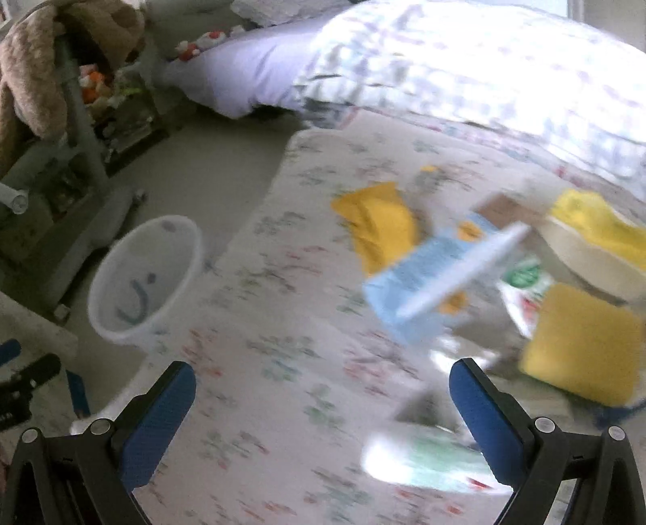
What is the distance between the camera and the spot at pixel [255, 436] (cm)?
approximately 19.3 cm
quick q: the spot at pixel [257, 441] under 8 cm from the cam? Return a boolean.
false
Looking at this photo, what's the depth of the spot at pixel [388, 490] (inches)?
approximately 5.8 in
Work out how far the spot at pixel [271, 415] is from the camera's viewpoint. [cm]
approximately 20.3 cm
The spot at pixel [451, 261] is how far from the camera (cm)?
approximately 14.7 cm
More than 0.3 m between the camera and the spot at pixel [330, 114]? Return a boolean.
true
